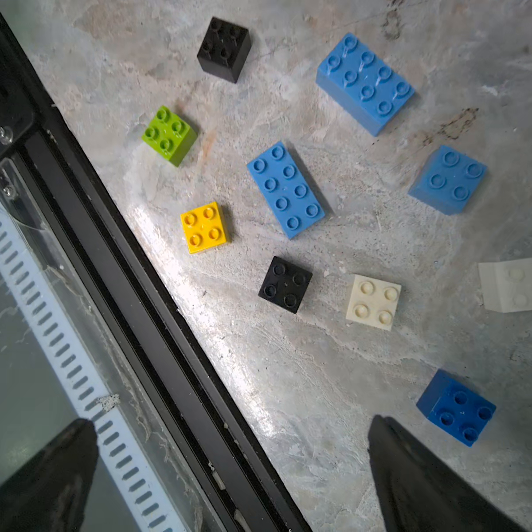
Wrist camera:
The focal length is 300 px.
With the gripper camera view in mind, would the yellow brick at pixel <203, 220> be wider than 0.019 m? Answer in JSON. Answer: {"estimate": true}
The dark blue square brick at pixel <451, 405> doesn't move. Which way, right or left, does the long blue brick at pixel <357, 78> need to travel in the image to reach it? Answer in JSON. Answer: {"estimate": "right"}
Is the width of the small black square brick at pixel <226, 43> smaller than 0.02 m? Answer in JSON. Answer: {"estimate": false}
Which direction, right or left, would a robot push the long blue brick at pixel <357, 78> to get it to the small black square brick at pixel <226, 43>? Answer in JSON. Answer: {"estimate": "left"}
